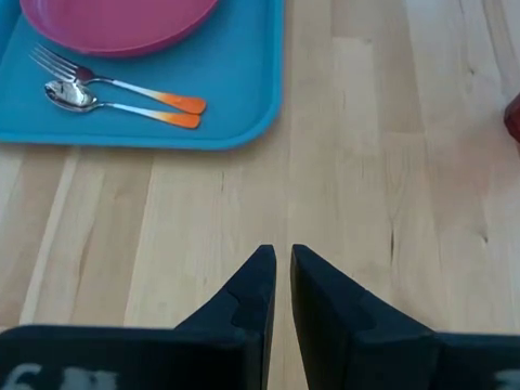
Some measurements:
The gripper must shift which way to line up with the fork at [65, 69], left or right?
Left
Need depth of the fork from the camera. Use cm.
41 centimetres
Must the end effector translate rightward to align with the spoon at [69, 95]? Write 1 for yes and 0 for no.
0
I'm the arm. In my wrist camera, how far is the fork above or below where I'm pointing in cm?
6 centimetres up
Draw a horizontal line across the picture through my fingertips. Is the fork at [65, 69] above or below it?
Above
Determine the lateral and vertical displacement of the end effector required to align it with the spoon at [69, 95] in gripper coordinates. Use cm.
20 centimetres left / 3 centimetres up
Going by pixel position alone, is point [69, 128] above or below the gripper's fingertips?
Above
